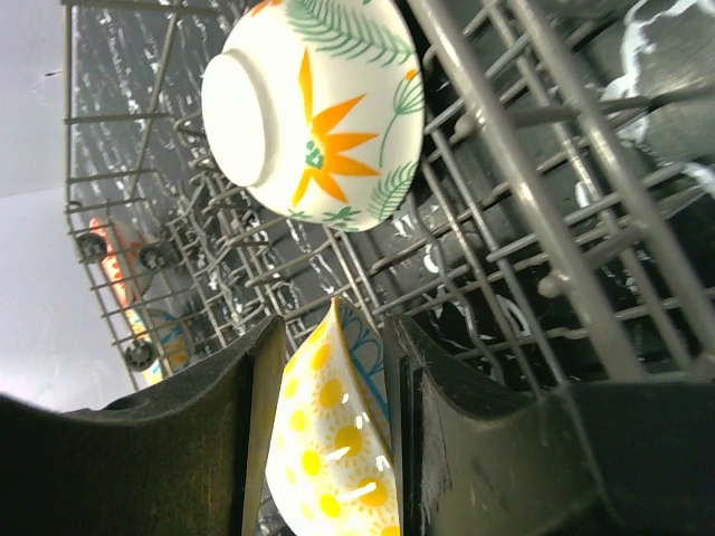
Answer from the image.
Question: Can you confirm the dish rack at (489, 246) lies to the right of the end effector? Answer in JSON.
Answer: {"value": true}

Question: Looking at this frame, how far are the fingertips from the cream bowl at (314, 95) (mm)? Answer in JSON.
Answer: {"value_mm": 83}

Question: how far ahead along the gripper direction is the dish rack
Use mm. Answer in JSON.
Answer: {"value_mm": 38}

